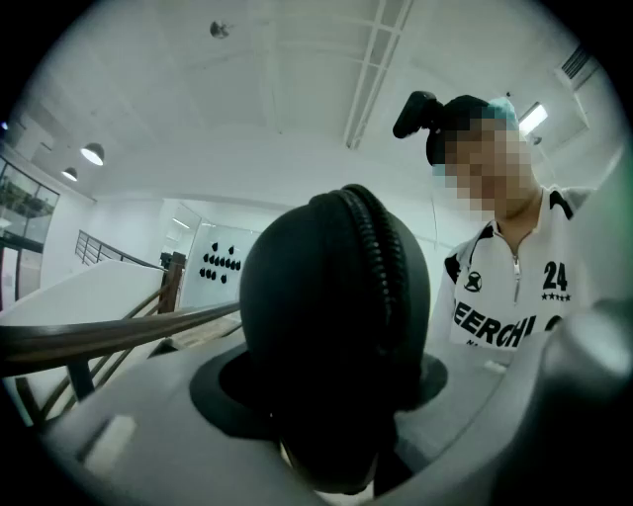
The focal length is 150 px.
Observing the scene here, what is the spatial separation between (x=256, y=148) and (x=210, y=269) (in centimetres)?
302.9

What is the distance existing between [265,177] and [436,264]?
2717 mm

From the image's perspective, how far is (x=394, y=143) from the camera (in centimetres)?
179.7

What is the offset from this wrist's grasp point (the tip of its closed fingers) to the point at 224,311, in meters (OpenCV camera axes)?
(-0.572, 0.284, 0.665)

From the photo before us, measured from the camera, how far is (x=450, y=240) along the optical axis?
1.951 m

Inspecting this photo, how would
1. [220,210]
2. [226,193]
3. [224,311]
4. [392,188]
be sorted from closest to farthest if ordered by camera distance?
1. [224,311]
2. [226,193]
3. [392,188]
4. [220,210]

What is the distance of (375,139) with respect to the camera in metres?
1.813

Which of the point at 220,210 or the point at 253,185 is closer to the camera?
the point at 253,185

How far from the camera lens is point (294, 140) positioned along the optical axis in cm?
198.4

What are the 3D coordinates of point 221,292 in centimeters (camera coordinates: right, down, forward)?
(-240.0, 90.4, 324.9)

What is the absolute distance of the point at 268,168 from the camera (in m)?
1.856

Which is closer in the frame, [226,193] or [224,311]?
[224,311]

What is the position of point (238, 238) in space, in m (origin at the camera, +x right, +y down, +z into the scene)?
(-2.059, -0.437, 3.585)

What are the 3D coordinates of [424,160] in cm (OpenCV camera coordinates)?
(173.0, -154.9, 187.8)

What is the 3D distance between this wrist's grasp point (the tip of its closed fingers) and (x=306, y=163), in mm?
2281

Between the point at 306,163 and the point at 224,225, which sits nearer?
the point at 306,163

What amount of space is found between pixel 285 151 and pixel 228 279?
121.82 inches

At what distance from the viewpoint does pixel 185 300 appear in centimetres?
286.7

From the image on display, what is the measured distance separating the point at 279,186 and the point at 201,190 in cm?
118.3

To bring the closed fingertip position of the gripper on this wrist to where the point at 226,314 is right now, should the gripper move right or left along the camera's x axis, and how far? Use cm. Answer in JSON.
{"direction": "left", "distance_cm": 59.1}

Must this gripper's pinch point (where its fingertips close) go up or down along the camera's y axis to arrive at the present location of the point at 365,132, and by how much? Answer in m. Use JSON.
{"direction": "up", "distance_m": 1.814}

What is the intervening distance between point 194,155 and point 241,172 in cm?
114.1

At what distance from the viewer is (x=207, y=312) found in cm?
60.6

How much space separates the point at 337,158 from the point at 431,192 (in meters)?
1.709

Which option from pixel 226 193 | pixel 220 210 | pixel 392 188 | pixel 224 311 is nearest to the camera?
pixel 224 311

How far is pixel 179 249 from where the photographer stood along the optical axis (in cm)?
302.4

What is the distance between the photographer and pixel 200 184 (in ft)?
5.705
